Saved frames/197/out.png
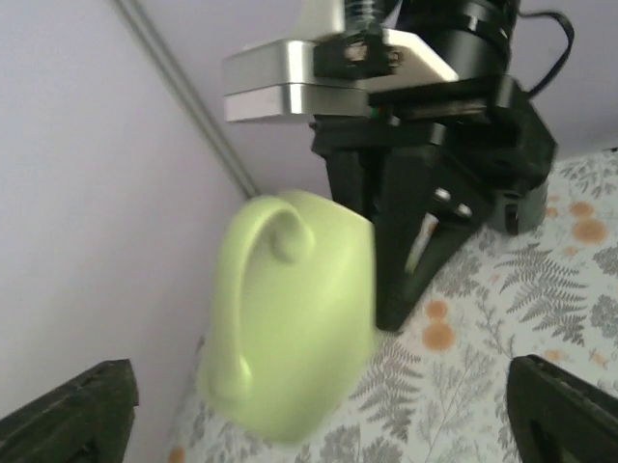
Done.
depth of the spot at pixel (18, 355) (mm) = 433
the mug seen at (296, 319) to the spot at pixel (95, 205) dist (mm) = 472
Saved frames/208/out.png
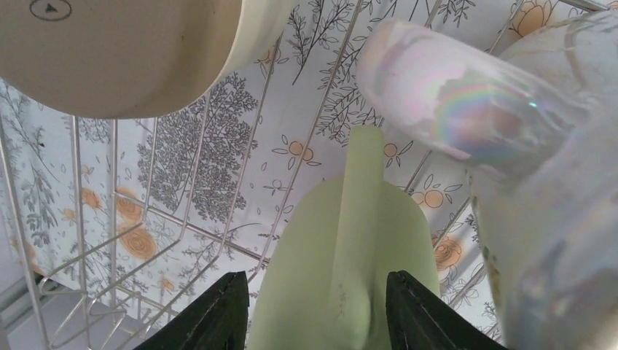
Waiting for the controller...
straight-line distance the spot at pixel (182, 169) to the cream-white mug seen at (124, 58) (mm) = 158
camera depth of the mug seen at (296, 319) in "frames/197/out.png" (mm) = 168
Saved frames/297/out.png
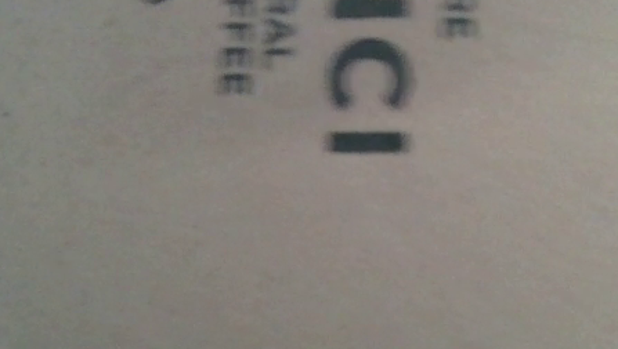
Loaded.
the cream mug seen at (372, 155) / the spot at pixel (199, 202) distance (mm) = 16
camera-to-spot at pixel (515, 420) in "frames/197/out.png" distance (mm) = 91
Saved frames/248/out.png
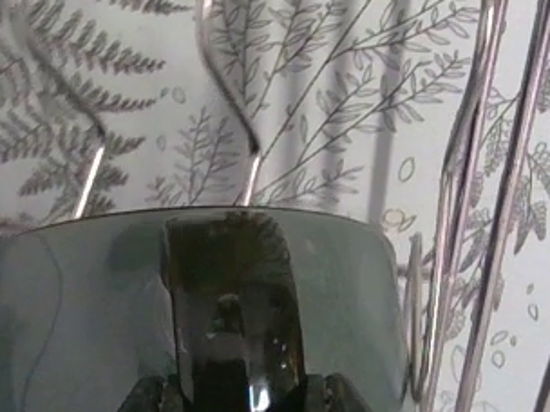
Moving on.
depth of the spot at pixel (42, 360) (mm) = 115
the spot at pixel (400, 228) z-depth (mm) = 239
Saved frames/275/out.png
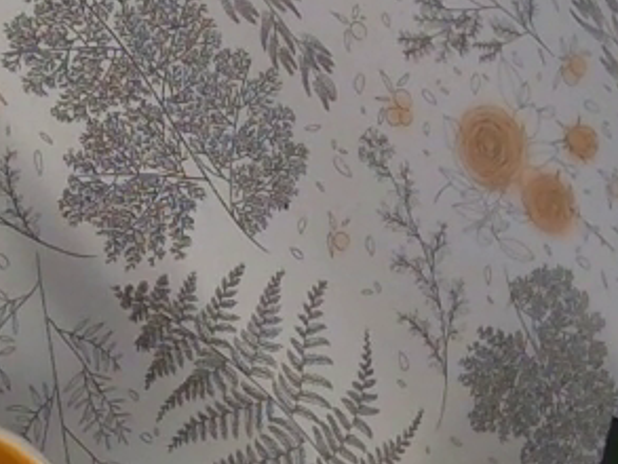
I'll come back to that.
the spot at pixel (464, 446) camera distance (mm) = 410
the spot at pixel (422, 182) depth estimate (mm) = 411
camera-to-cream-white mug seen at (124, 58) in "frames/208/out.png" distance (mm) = 84
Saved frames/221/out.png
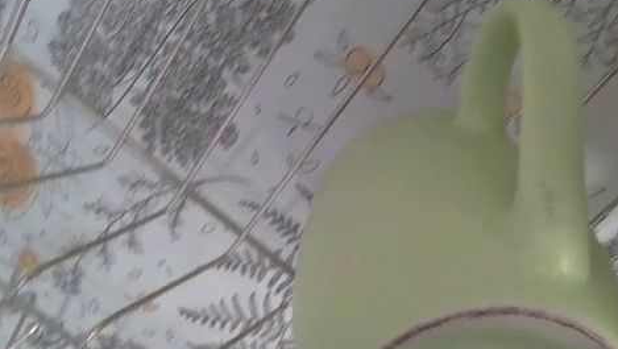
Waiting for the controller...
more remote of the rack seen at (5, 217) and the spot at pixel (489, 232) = rack seen at (5, 217)
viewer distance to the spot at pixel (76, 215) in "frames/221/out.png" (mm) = 285
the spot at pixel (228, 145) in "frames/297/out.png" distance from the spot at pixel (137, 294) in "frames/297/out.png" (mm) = 16
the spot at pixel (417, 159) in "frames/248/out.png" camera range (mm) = 226
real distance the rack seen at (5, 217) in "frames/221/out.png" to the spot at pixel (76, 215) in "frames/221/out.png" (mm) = 44
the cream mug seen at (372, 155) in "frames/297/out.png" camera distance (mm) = 51
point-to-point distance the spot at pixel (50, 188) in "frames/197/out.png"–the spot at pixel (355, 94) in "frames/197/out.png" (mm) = 465
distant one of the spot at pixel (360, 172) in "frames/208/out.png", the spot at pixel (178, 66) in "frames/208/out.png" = spot at pixel (360, 172) in "frames/208/out.png"
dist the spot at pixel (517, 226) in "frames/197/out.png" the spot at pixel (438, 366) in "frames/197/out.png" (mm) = 222
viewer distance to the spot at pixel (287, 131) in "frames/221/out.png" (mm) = 234
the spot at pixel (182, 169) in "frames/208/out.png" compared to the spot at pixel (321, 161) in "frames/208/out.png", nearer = spot at pixel (321, 161) in "frames/208/out.png"
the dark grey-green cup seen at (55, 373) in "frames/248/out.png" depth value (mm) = 113
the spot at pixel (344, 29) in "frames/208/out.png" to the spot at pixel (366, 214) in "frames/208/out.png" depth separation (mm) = 61
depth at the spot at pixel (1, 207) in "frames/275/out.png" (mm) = 322
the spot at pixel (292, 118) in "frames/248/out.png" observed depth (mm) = 223
